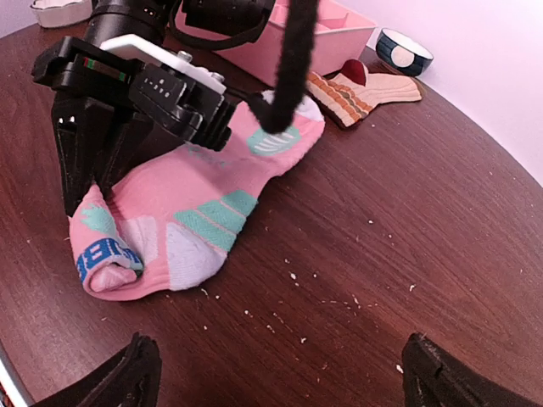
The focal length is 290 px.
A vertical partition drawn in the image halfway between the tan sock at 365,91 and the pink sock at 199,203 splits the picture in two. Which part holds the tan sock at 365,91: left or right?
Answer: right
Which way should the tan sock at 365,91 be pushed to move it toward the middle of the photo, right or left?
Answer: left
